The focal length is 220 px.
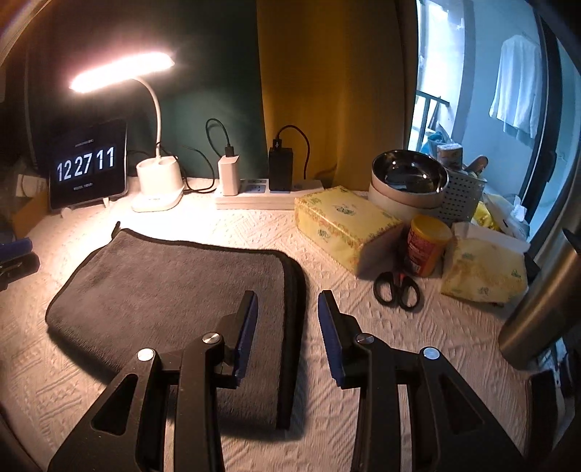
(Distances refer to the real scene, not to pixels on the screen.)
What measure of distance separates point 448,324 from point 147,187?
53.0 cm

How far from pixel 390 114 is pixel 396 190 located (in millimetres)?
156

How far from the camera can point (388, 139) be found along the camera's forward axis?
33.6 centimetres

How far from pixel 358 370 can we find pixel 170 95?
0.48 meters

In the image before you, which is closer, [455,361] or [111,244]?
[455,361]

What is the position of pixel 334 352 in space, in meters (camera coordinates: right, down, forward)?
(0.018, 0.044, 0.077)

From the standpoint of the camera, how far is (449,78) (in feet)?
4.21

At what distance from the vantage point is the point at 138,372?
5.2 centimetres

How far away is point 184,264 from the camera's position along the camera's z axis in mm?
249

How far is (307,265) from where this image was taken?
27.1 cm

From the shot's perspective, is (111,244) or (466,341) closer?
(466,341)

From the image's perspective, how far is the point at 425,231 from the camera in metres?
0.23

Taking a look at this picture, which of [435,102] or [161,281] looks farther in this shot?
[435,102]

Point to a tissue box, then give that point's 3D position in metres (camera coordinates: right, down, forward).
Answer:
(341,225), at (0.062, -0.014, 0.252)

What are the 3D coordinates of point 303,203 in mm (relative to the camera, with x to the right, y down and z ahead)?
(21, -44, 292)

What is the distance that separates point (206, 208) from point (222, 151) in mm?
117

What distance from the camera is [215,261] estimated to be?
257 mm

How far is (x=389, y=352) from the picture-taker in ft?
0.22
